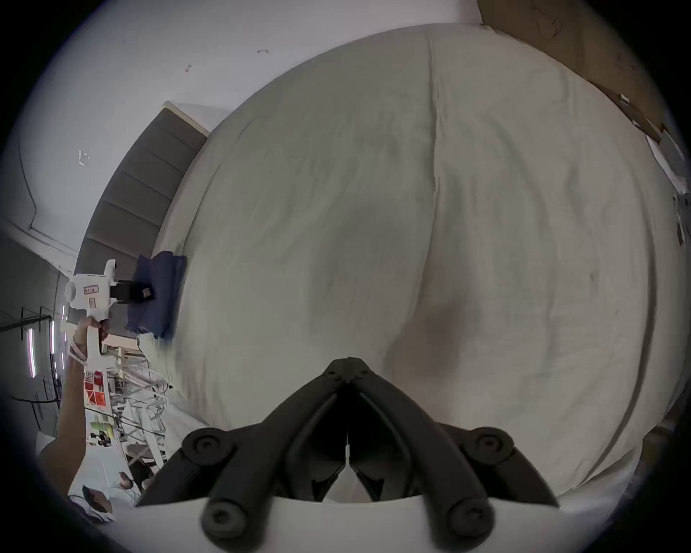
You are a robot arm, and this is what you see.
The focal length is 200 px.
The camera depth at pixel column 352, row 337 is 14.0 centimetres.
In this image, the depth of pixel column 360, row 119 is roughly 20.7 centimetres.
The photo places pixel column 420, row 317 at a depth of 12.3 centimetres.
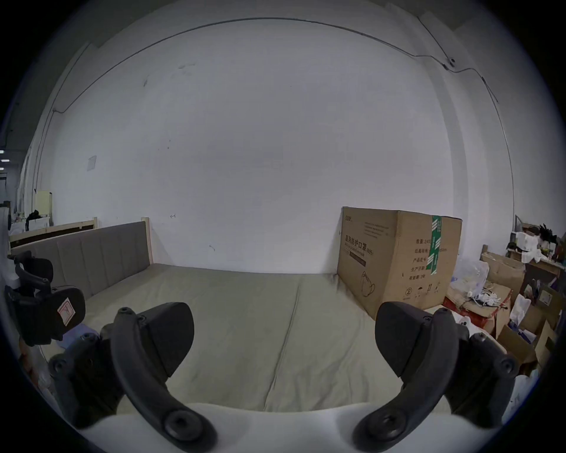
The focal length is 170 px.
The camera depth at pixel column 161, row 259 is 112.6 centimetres.
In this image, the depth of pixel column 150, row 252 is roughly 109.1 centimetres.
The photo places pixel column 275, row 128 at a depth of 104.2 centimetres.
